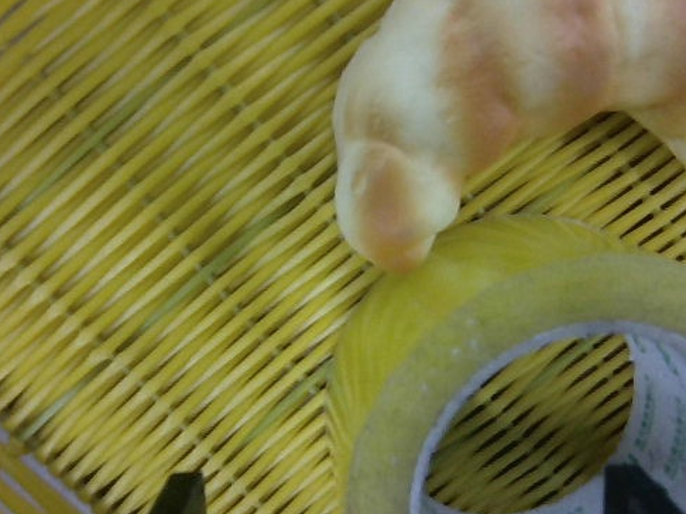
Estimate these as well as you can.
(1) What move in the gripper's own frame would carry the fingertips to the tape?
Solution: right 20 millimeters; up 52 millimeters; back 20 millimeters
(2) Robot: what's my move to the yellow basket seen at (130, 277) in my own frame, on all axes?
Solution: left 70 millimeters; up 49 millimeters; forward 16 millimeters
